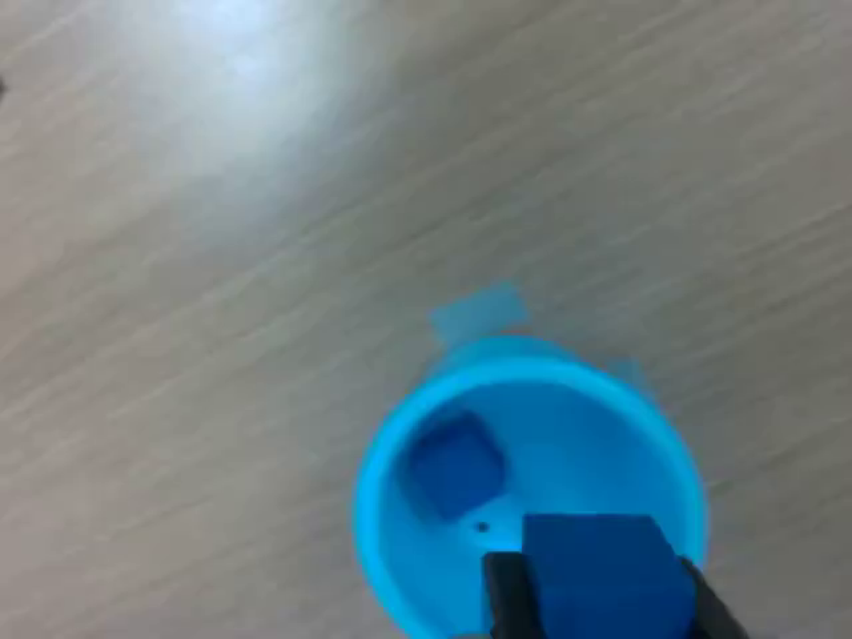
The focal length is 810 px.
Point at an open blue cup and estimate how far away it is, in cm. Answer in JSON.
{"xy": [586, 427], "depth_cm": 29.6}
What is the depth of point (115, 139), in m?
0.293
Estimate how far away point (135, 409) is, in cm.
31.3
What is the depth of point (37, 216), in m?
0.300
